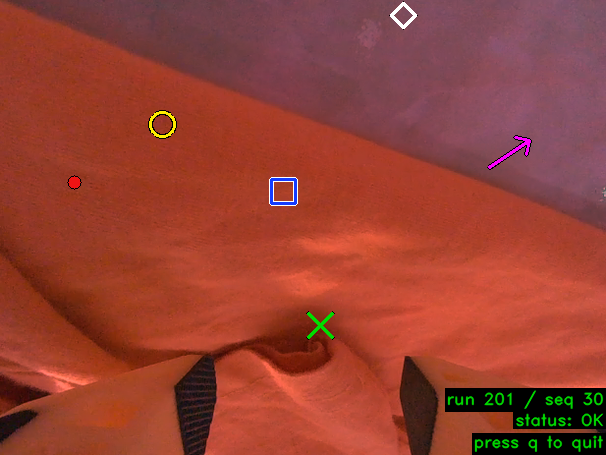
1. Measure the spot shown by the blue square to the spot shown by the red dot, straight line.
1.8 inches
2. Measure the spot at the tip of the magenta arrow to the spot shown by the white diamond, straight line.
1.9 inches
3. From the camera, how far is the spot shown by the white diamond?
3.0 inches
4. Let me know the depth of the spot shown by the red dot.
3.3 inches
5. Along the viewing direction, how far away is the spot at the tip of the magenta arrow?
3.9 inches
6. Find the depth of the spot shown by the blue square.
3.6 inches
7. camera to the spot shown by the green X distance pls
4.7 inches
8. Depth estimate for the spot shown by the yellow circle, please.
3.2 inches
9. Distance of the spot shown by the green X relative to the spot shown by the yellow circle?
2.9 inches
